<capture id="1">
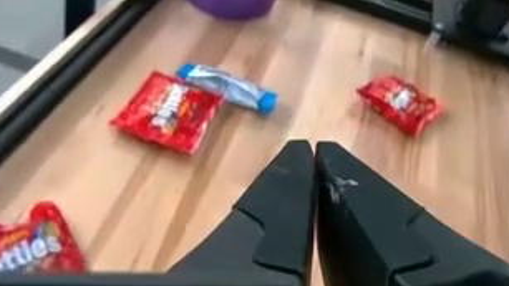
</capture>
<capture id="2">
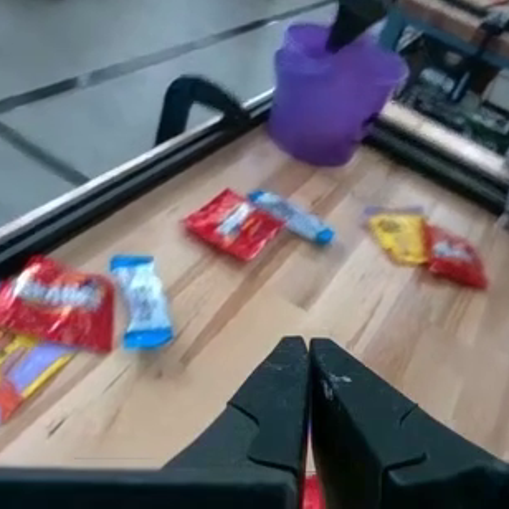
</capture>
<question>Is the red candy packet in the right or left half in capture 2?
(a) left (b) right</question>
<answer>b</answer>
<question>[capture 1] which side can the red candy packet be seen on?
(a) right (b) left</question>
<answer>b</answer>
